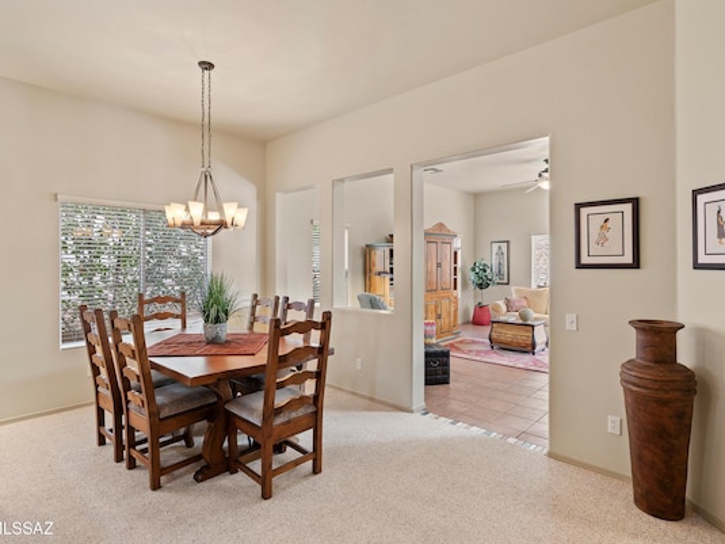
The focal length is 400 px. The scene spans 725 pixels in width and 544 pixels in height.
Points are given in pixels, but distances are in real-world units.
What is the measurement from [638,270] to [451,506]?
188cm

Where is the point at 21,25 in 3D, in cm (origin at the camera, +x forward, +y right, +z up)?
(272, -232, 168)

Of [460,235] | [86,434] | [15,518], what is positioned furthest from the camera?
[460,235]

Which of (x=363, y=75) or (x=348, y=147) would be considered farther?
(x=348, y=147)

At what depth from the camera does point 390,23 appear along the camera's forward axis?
8.85 feet

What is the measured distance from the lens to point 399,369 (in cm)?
394

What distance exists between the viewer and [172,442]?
3.08m

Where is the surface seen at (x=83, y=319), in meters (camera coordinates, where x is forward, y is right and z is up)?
(2.94, -2.03, -0.34)

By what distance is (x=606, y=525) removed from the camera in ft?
7.15

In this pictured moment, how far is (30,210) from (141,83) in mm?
1549

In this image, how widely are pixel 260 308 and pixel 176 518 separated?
2.54 metres

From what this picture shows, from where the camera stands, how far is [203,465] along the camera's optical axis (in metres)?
2.80

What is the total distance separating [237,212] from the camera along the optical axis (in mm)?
3264

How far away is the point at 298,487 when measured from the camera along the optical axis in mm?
2564

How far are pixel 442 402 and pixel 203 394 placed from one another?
2438mm

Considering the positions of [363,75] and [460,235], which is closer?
[363,75]

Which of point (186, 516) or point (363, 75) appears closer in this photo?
point (186, 516)

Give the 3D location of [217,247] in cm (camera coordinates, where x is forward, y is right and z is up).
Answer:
(495, -179, 30)

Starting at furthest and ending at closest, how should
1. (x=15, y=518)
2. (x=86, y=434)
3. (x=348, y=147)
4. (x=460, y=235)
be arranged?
(x=460, y=235)
(x=348, y=147)
(x=86, y=434)
(x=15, y=518)

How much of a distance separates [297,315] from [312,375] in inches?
106

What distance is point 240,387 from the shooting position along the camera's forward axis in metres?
3.17

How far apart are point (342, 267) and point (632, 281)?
291cm

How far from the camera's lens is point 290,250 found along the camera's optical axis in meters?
5.71
